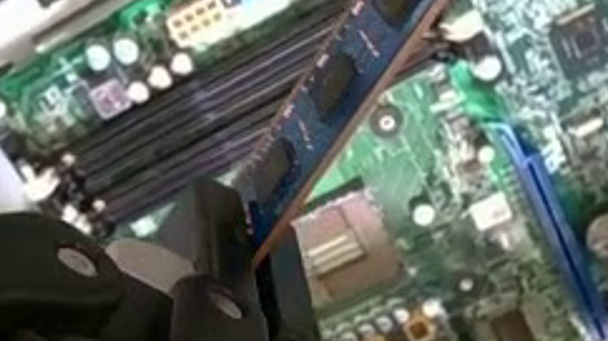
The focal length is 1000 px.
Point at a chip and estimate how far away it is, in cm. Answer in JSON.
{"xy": [584, 38], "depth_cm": 33.8}
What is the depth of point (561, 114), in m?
0.352
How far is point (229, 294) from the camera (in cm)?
12.0
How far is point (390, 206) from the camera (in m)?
0.369
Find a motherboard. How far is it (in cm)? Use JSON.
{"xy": [556, 229], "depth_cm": 36.4}
